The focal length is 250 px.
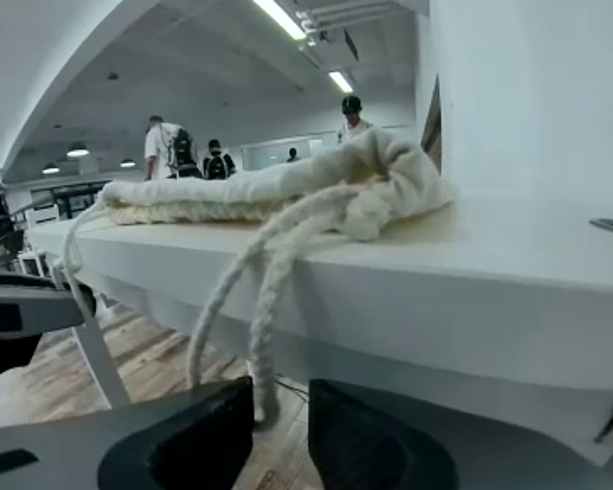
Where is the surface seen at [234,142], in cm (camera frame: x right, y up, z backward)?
(-177.1, 262.7, -599.7)

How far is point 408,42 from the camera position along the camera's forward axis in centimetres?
341.1

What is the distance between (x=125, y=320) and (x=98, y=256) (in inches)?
76.92

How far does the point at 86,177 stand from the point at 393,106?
7913mm

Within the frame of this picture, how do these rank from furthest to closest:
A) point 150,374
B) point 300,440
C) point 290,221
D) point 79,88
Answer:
point 79,88 → point 150,374 → point 300,440 → point 290,221

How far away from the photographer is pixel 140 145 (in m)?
5.18

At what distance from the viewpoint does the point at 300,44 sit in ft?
10.47

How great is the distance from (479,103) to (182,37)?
460.7 cm

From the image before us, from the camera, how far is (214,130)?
5.93 m

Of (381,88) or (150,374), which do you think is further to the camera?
(381,88)

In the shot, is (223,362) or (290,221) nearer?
(290,221)

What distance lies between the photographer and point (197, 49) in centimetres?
357.6

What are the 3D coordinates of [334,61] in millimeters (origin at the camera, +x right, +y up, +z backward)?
(533, 3130, -3816)

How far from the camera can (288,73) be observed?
5.09 metres

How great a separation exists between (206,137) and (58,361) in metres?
6.24

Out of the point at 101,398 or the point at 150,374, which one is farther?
the point at 150,374

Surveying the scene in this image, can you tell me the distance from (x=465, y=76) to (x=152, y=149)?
274.2cm

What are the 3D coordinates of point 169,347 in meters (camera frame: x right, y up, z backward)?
(-0.800, -0.607, -1.287)

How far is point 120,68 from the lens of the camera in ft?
10.76

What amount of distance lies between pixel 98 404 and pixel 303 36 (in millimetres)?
4300

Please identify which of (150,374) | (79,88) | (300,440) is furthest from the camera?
(79,88)

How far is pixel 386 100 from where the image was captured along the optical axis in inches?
206.76

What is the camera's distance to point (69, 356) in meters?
0.98
